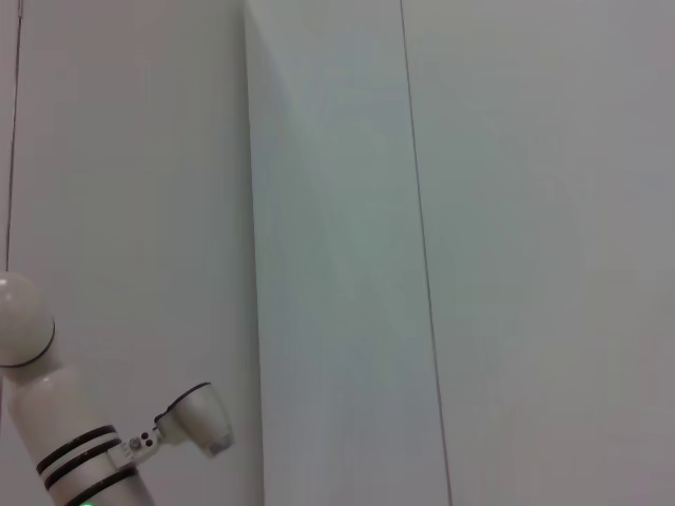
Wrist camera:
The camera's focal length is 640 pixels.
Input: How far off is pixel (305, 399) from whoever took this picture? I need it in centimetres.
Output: Its depth is about 86.9 cm.
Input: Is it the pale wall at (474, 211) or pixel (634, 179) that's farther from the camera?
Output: The pale wall at (474, 211) lies farther out.
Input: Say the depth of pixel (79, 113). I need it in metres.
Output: Roughly 0.917 m.
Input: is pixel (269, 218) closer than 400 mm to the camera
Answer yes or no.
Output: no
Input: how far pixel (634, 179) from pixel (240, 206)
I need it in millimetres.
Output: About 665 mm apart.
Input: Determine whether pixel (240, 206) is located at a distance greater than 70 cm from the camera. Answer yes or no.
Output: yes
